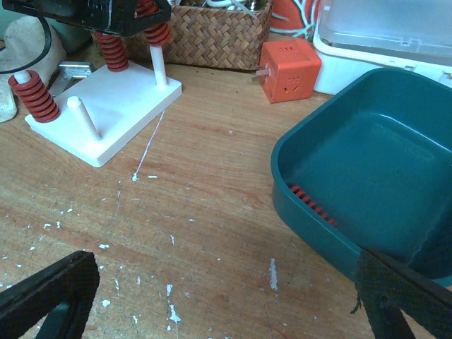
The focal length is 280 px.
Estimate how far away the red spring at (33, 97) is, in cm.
30.1
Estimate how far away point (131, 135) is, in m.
0.326
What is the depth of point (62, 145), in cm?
31.2
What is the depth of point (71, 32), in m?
0.406
